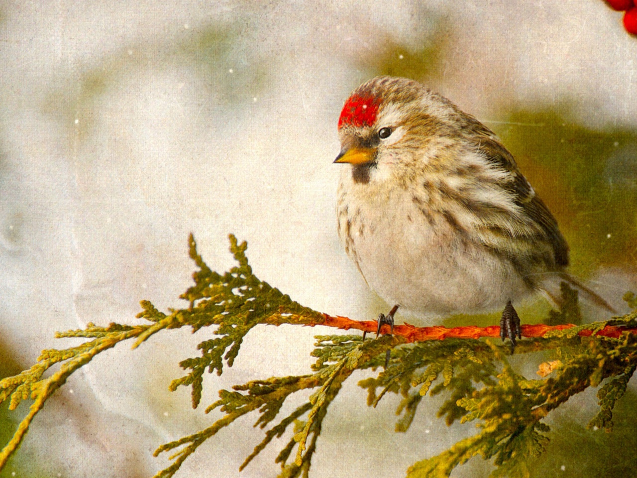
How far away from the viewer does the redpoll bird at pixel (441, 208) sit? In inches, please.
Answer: about 8.7 inches
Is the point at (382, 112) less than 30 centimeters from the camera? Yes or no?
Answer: yes
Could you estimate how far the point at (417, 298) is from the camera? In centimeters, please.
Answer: about 23.2 centimeters
